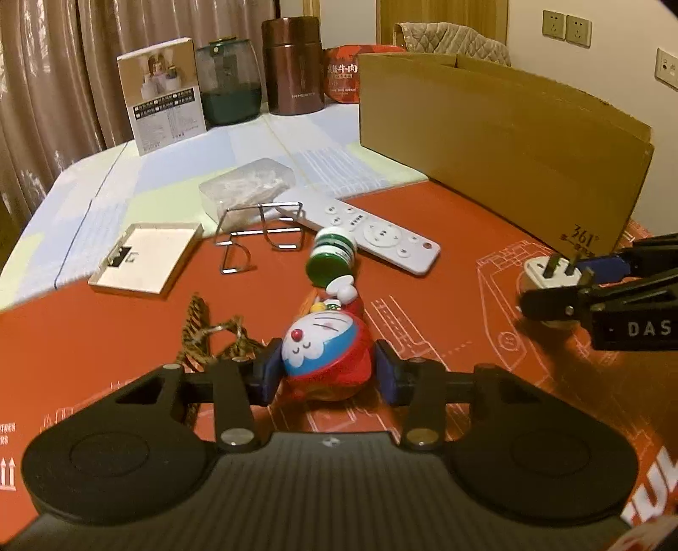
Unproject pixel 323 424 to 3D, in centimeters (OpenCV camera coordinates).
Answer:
(-0.3, 7.9, 14.7)

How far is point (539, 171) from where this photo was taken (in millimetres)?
217

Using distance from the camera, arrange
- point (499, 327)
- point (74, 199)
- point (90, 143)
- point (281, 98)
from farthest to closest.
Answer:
point (90, 143) > point (281, 98) > point (74, 199) > point (499, 327)

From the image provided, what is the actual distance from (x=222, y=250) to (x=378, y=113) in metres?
0.247

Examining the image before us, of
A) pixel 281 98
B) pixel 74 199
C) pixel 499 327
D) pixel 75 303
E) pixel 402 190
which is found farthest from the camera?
pixel 281 98

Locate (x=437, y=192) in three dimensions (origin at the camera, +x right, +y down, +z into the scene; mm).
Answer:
(112, -81, 315)

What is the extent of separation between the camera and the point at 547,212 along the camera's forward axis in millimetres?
228

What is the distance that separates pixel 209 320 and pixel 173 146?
410mm

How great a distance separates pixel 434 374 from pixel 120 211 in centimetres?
38.0

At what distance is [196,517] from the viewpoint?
1.43 inches

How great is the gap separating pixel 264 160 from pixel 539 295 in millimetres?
282

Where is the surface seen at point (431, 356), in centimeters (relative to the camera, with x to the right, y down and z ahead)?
(5.9, 5.1, 17.5)

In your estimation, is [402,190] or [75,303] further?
[402,190]

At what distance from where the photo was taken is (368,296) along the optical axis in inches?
8.36

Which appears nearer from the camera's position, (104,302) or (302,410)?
(302,410)

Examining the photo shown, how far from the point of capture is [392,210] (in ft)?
0.951

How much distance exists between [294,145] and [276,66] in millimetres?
207

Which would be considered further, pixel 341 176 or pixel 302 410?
pixel 341 176

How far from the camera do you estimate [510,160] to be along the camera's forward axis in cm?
23.6

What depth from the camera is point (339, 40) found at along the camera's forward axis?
75.9 centimetres

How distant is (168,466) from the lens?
0.153 feet

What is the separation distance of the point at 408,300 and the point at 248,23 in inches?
58.94

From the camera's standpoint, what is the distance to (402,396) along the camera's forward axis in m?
0.099
